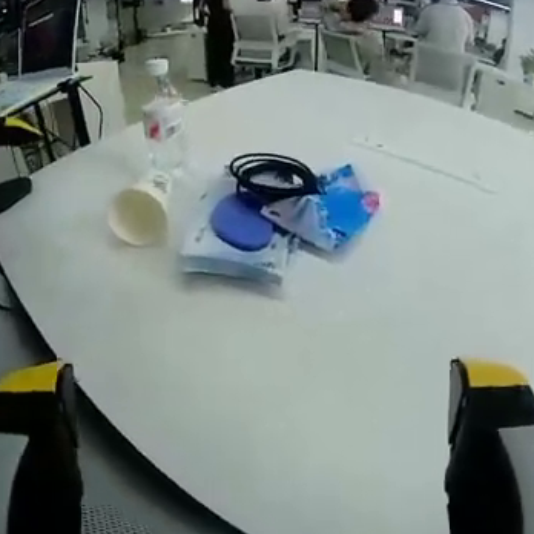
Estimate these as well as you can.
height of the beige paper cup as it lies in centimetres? 6.6
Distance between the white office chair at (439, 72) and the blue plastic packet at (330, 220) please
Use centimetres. 218.5
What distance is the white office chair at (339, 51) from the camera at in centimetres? 218.2
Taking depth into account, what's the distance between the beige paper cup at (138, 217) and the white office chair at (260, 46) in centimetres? 294.6
